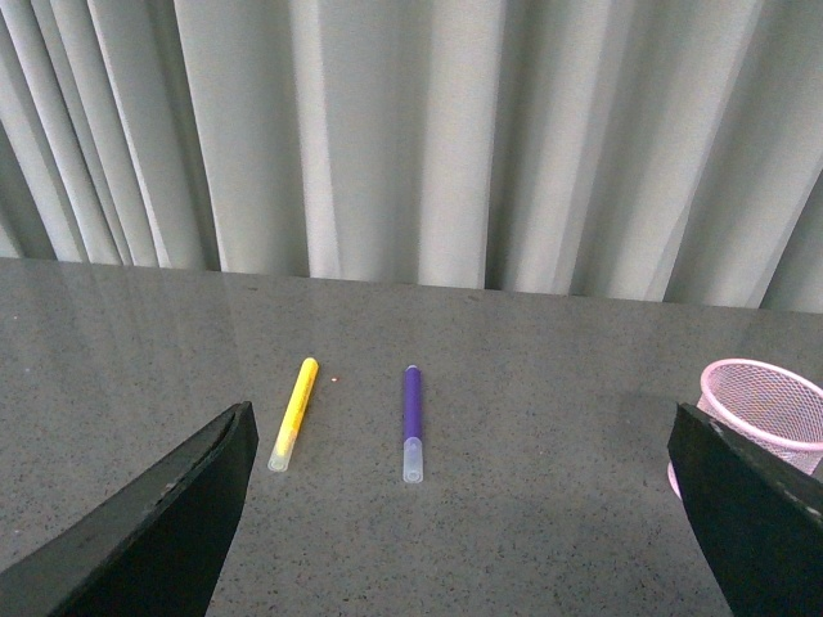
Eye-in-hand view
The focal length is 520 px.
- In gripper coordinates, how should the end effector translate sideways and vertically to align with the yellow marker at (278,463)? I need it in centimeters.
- The gripper should go 11.5 centimeters to the left and 23.6 centimeters down.
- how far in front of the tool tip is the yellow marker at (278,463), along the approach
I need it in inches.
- Approximately 8.5 inches.
